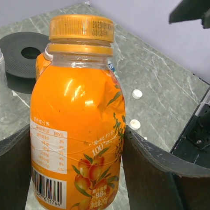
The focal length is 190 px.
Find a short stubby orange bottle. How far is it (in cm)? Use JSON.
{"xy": [77, 130], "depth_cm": 9.7}
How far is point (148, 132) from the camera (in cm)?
54.5
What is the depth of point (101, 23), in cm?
10.1
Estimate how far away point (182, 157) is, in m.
0.516
